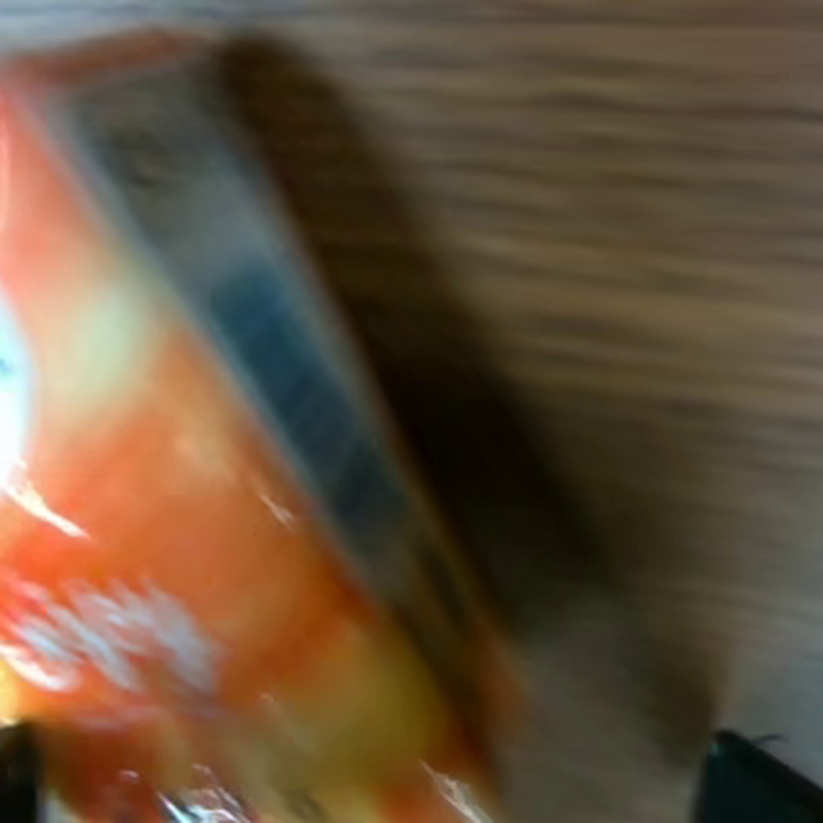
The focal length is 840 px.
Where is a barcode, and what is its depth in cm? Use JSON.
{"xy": [259, 326], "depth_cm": 6.7}
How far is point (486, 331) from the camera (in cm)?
8.0
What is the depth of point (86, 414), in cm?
6.4
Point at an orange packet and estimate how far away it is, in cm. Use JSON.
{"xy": [24, 372], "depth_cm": 6.3}
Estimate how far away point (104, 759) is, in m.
0.085
